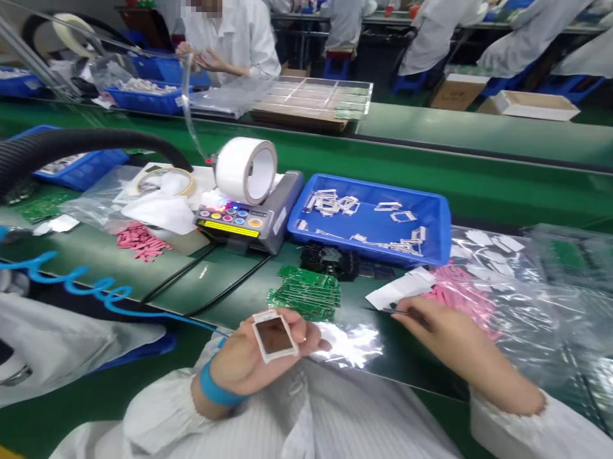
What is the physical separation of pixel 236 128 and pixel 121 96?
0.40 metres

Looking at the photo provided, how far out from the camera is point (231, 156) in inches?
7.45

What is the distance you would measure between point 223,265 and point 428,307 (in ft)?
1.02

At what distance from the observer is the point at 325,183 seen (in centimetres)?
40.9

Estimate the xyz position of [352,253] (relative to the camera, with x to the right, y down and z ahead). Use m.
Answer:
(0.076, 0.053, 0.350)

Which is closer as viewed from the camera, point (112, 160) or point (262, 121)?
point (112, 160)

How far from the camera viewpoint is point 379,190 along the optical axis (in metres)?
0.40

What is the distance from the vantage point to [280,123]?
0.64 m

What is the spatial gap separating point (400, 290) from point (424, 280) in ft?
0.16

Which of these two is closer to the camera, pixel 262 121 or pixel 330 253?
pixel 330 253

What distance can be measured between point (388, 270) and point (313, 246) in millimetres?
143

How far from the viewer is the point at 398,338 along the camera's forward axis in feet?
1.08

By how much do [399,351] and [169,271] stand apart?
0.41 m

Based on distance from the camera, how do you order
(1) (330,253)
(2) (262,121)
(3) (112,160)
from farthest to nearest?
(2) (262,121) > (3) (112,160) > (1) (330,253)

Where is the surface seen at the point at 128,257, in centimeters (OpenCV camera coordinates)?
(-33.3, 6.9, 33.7)

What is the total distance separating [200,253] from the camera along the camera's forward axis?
35.8cm

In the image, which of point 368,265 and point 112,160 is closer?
point 368,265

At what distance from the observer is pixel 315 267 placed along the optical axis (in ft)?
1.16

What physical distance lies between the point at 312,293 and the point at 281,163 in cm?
58.5

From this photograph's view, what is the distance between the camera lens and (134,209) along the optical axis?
23.5cm

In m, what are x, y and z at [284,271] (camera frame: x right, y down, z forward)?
(-0.039, 0.095, 0.341)

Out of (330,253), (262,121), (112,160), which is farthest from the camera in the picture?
(262,121)

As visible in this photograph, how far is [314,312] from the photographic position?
0.29 m
